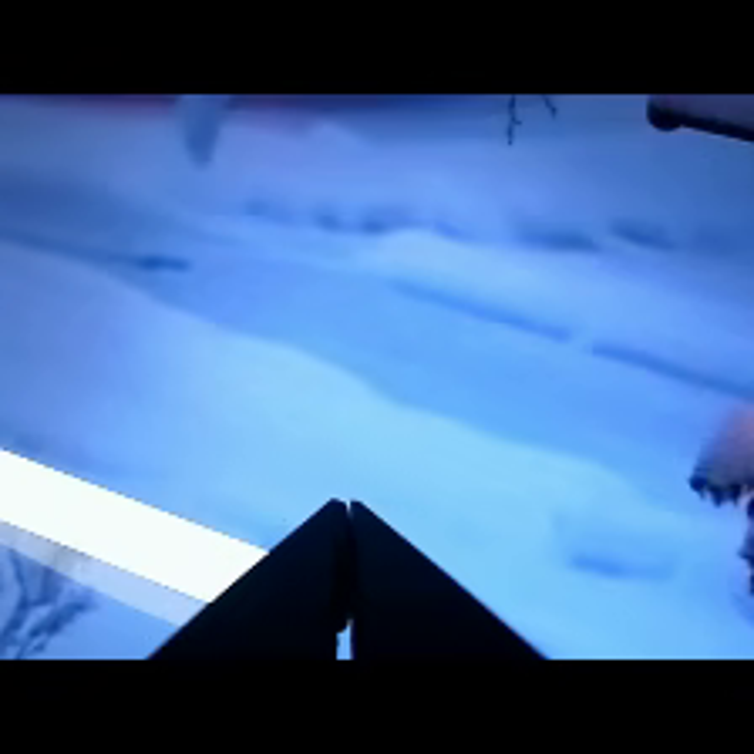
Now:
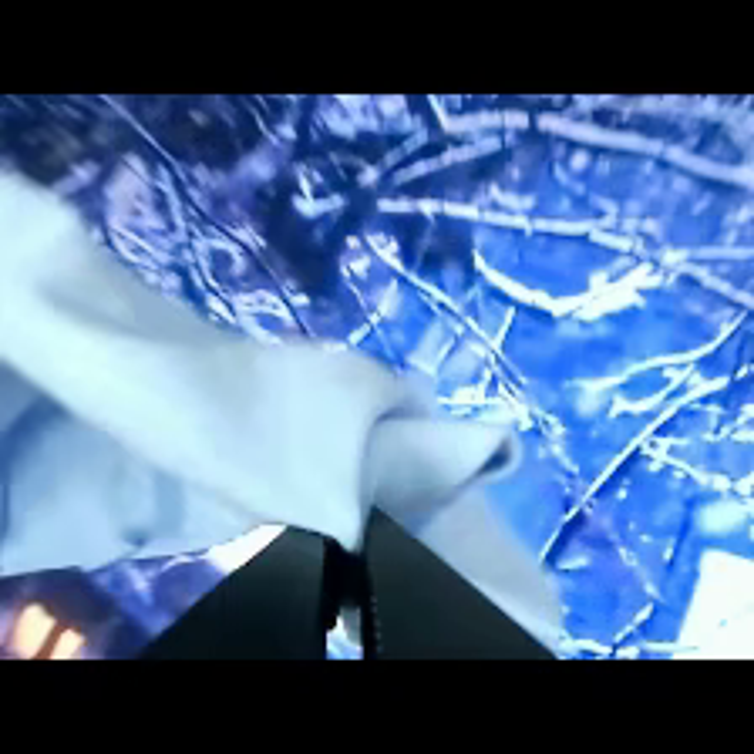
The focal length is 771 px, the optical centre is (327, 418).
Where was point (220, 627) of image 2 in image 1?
on the gripper
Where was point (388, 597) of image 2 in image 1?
on the gripper
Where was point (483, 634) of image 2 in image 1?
on the gripper
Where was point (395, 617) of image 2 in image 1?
on the gripper
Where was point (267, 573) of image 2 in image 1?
on the gripper
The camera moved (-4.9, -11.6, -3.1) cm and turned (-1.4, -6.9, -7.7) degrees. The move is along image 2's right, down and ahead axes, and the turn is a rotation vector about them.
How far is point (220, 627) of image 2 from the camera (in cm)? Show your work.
Same point in image 1: it moves with the camera, so can't triangulate
Depth ~ 12.8 cm
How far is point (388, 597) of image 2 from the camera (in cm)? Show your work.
Same point in image 1: it moves with the camera, so can't triangulate
Depth ~ 14.2 cm
